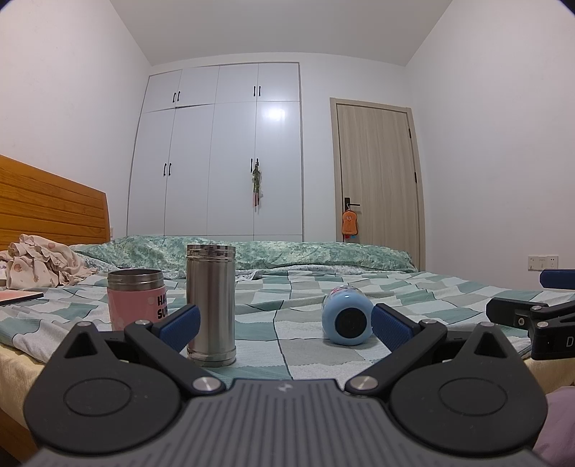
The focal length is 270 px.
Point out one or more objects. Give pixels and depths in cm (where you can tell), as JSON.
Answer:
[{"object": "upright steel flask", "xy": [211, 300], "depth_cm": 30.0}, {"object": "wooden headboard", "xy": [47, 212]}, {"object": "pink cup", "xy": [137, 298], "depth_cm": 27.7}]

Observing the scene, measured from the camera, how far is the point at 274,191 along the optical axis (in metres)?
2.378

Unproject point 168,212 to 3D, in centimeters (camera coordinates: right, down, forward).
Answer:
(-111.3, -24.5, 234.0)

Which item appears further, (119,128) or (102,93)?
(119,128)

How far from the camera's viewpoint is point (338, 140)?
2.421m

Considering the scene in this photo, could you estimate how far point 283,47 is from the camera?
2.386 m

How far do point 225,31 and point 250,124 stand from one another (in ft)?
3.597

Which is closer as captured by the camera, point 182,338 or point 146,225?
point 182,338

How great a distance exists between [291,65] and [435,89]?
1503 mm

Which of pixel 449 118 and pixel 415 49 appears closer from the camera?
pixel 449 118

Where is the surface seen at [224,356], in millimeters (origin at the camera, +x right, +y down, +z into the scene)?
(-76, 142, 298)

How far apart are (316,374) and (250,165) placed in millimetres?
2295

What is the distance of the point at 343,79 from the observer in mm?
2460

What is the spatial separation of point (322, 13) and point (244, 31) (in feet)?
2.654

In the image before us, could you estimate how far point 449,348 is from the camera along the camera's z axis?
82 mm

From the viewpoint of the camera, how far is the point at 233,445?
0.041m

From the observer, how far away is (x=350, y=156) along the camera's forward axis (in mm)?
2419

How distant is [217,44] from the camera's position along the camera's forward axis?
2.262 meters
